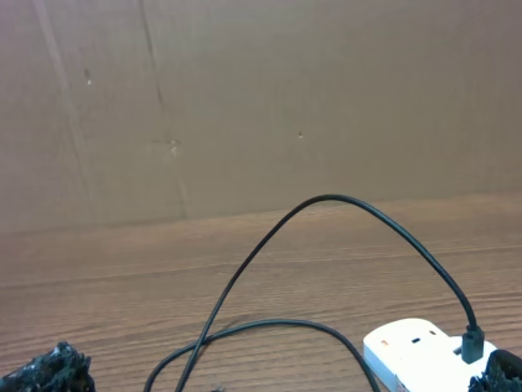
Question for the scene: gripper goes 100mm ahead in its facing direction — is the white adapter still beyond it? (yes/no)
yes
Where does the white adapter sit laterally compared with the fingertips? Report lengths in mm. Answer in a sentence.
The side offset from the fingertips to the white adapter works out to 86mm right.
